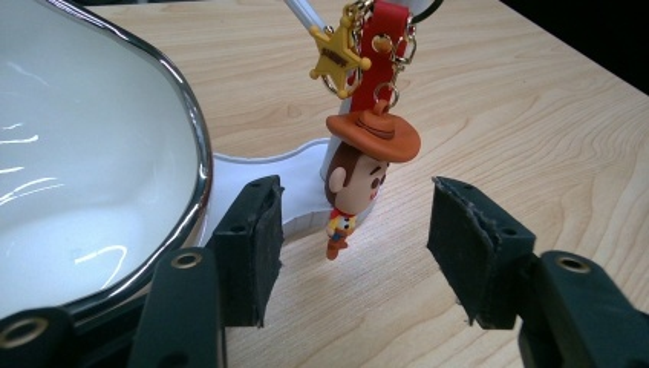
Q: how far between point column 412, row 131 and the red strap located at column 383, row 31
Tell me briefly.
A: That's roughly 0.038 m.
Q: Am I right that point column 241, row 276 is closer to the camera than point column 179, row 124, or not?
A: Yes
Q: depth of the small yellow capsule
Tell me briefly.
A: I don't see a small yellow capsule.
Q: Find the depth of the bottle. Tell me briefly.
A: There isn't a bottle in this view.
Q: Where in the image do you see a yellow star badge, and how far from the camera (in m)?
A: column 337, row 52, 0.128 m
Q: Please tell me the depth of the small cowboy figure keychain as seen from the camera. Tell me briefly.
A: About 0.130 m.
